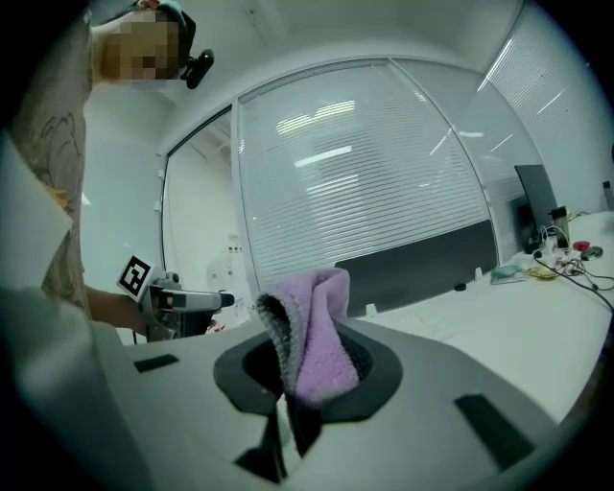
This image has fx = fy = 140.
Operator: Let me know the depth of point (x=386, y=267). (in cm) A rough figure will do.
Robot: That's 52 cm.
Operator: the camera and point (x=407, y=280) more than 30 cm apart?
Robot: yes
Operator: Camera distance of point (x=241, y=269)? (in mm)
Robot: About 1990 mm.
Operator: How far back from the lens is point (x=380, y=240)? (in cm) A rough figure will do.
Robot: Roughly 57 cm from the viewpoint.
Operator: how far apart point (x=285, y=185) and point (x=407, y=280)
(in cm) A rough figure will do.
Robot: approx 68 cm
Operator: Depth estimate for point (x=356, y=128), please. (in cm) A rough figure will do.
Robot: About 61 cm from the camera.
